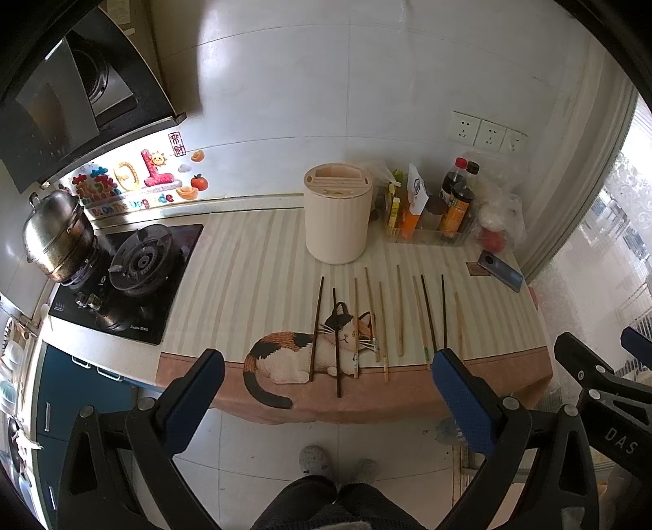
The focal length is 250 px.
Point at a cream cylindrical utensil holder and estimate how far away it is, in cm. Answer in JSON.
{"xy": [338, 215], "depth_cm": 47.5}
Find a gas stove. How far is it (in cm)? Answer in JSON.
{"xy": [133, 276], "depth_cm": 53.9}
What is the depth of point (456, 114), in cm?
45.7
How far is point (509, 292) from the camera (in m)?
0.556
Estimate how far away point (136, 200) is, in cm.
66.0
